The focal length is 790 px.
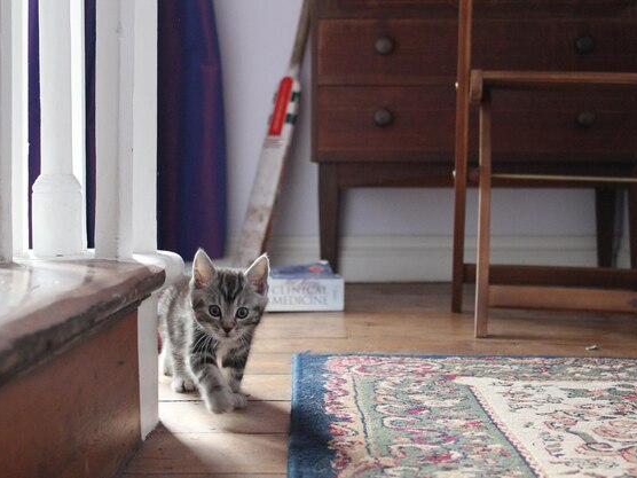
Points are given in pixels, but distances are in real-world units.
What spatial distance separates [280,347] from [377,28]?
1.17 m

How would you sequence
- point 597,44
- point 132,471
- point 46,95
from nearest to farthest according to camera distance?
point 132,471 → point 46,95 → point 597,44

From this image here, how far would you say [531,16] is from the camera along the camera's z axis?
243cm

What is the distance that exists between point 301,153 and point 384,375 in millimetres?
1617

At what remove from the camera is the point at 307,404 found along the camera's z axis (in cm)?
122

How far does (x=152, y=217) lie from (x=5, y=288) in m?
0.46

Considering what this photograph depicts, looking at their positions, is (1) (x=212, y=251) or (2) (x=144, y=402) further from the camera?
(1) (x=212, y=251)

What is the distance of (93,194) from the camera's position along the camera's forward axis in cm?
226

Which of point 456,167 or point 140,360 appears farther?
point 456,167

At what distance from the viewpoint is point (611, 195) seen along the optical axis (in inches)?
112

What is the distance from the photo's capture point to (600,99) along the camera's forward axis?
2.46 meters

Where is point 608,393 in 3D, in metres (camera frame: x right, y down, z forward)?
(0.47, 0.25, 1.28)

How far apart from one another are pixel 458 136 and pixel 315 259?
0.96 m

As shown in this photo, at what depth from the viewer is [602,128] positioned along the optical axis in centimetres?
247

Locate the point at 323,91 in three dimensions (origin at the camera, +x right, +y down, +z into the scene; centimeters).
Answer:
(2, -46, 246)

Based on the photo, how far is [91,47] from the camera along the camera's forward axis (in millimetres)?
2288

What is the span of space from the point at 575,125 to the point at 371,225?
0.83 meters

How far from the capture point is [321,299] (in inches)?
87.5

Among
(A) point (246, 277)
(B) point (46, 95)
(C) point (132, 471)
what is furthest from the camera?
(A) point (246, 277)

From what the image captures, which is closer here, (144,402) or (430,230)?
(144,402)

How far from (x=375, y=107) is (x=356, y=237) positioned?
0.63 meters

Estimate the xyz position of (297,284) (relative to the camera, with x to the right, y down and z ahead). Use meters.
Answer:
(-0.06, 0.13, 2.23)

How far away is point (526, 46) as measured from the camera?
7.97 ft
